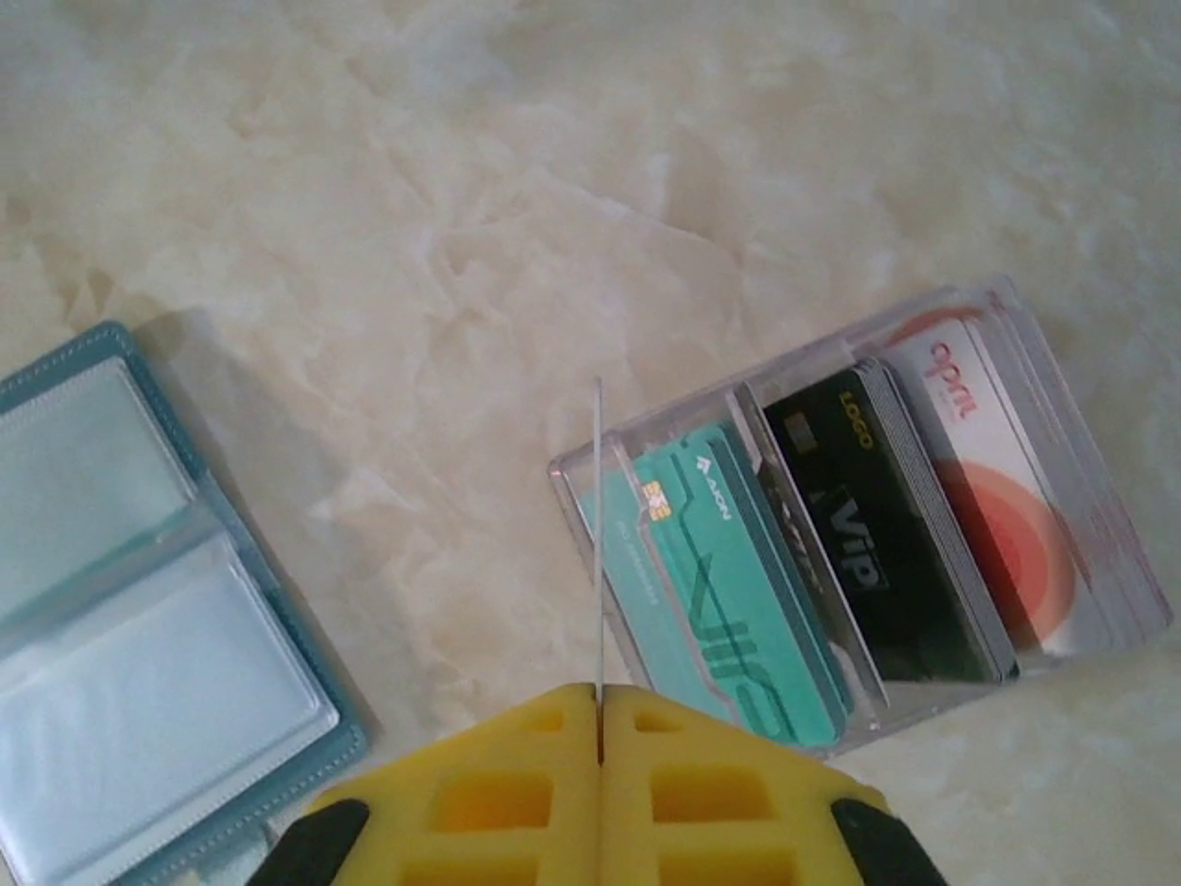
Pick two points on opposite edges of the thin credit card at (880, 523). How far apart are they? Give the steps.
Actual size ≈ 8.4 cm
Edges: (817, 382), (951, 680)
Size in pixels = sqrt((951 - 817)^2 + (680 - 382)^2) = 327 px
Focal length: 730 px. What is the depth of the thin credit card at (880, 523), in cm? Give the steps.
Depth = focal length * actual size / size in pixels = 730 * 8.4 / 327 = 18.8 cm
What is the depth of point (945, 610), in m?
0.182
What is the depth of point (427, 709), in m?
0.228
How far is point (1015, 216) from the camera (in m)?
0.267
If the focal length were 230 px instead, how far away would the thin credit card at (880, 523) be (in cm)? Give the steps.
Depth = focal length * actual size / size in pixels = 230 * 8.4 / 327 = 5.9 cm
